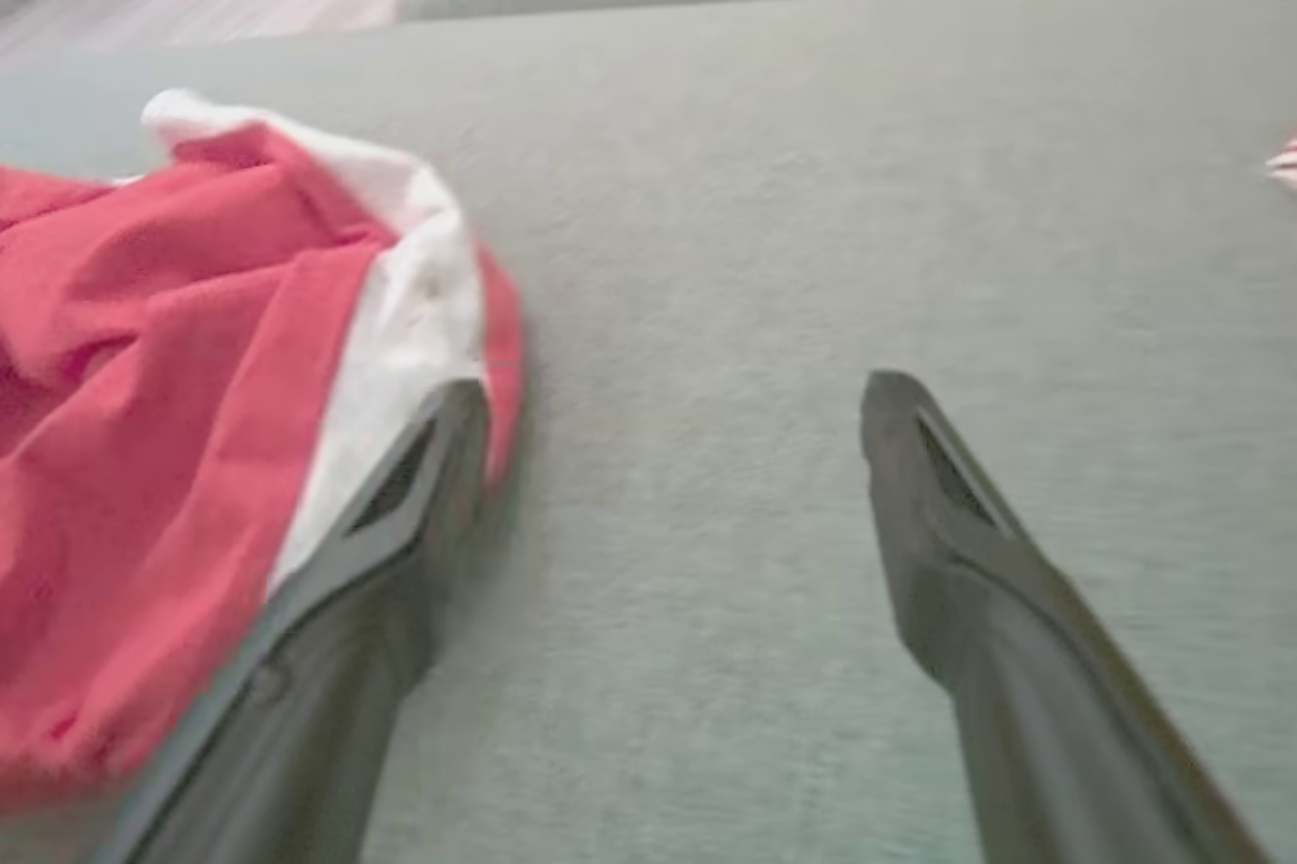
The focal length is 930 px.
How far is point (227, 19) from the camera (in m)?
1.679
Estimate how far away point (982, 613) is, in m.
0.077
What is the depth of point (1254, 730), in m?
0.167
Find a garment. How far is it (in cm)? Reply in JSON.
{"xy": [193, 328], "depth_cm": 21.0}
